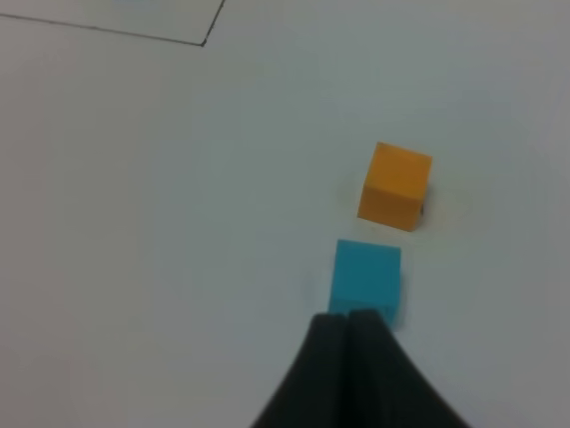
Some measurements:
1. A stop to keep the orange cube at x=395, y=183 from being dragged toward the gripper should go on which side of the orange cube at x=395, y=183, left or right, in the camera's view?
left
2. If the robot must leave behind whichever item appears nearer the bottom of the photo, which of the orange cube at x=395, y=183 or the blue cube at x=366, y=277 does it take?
the orange cube
